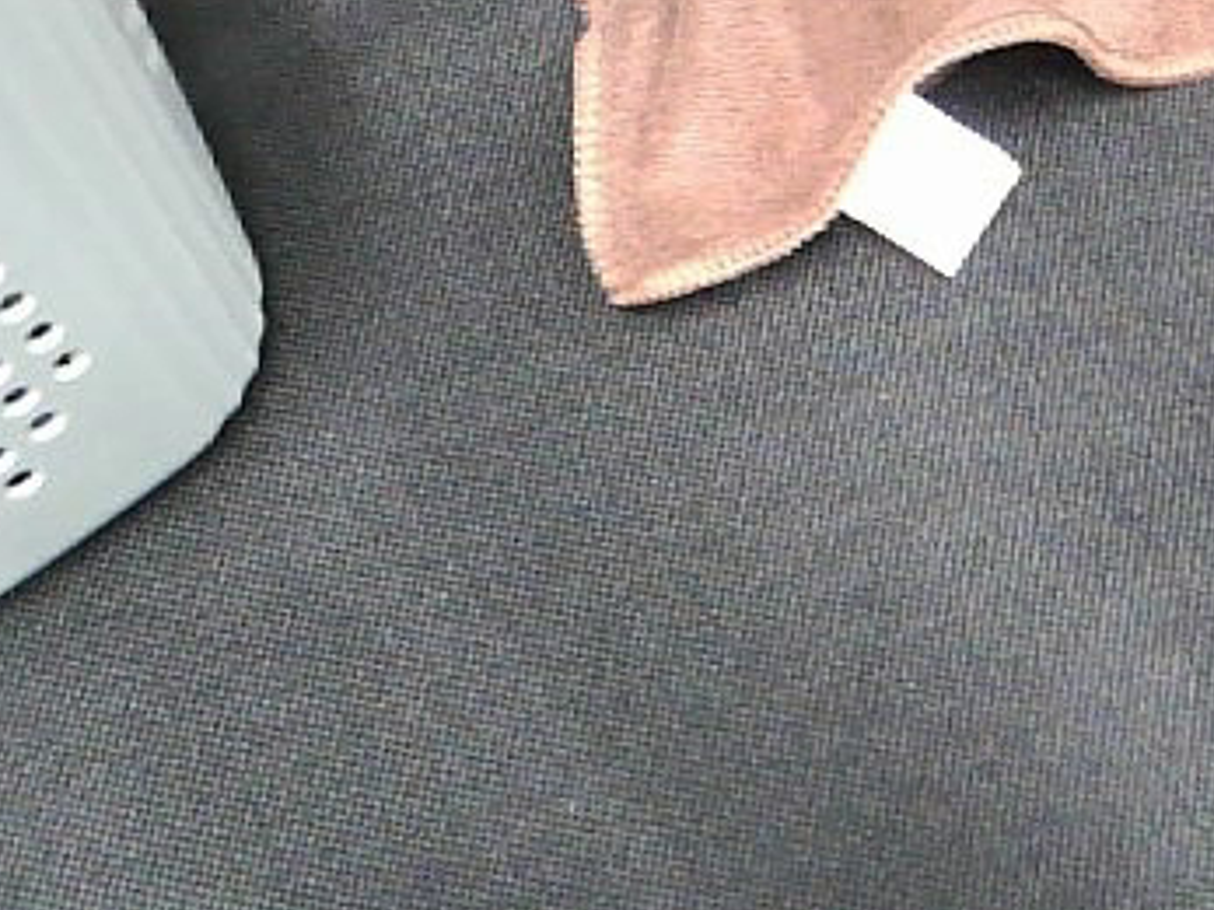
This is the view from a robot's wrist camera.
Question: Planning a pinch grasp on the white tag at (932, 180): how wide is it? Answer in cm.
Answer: About 2.9 cm, judging by the image.

